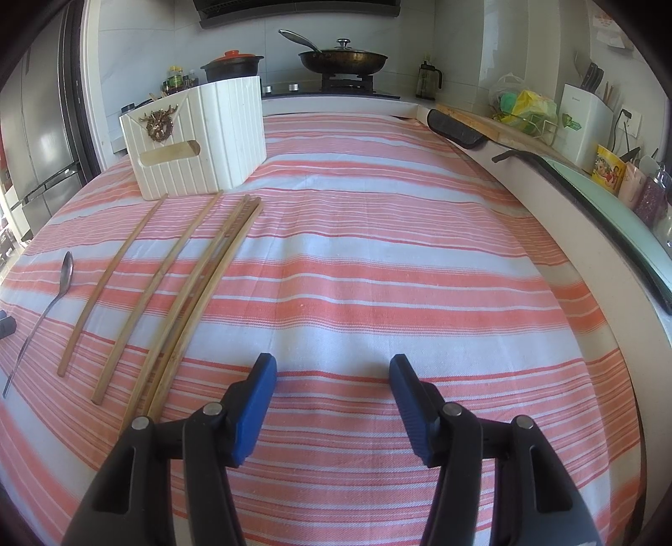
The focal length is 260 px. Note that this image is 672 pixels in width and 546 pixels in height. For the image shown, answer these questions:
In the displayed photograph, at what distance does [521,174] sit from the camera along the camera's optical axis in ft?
0.741

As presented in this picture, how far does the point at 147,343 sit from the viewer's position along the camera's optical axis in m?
0.125

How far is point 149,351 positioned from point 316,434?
0.107 metres

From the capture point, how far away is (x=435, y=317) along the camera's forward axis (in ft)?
0.466

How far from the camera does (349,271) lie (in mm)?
167

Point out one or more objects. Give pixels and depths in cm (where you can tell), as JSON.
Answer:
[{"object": "table", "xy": [399, 261], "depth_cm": 17.4}, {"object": "side counter", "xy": [588, 167]}, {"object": "pan", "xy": [342, 58]}, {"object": "chopsticks", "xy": [187, 287], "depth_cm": 15.5}]

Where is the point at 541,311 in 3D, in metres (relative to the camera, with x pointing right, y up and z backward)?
(0.151, -0.015, -0.141)

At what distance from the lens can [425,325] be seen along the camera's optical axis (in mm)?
139

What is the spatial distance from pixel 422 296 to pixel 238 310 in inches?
4.40

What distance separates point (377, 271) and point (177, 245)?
15.7 centimetres

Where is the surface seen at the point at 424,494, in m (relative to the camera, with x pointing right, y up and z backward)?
(0.039, -0.086, -0.078)

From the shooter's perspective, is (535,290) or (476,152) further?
(476,152)

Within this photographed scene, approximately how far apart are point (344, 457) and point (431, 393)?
45 mm

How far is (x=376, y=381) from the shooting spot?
11.6 centimetres

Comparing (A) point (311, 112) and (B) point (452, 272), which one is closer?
(B) point (452, 272)

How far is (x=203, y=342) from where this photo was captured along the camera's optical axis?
0.425ft

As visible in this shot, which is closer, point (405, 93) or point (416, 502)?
point (416, 502)

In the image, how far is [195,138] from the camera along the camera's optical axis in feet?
0.660
